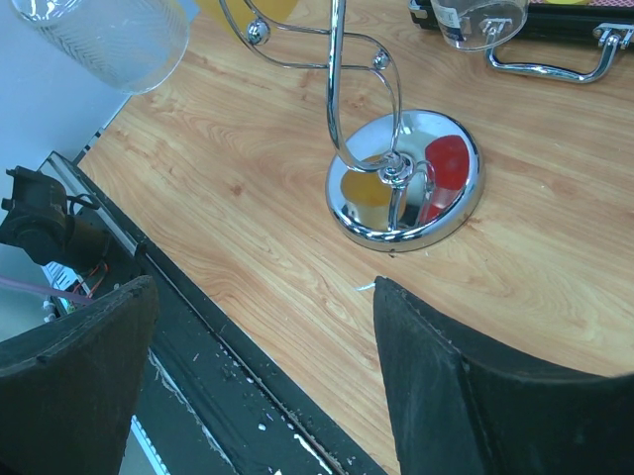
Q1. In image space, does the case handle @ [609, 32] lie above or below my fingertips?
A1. above

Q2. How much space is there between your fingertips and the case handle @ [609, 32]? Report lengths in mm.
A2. 376 mm

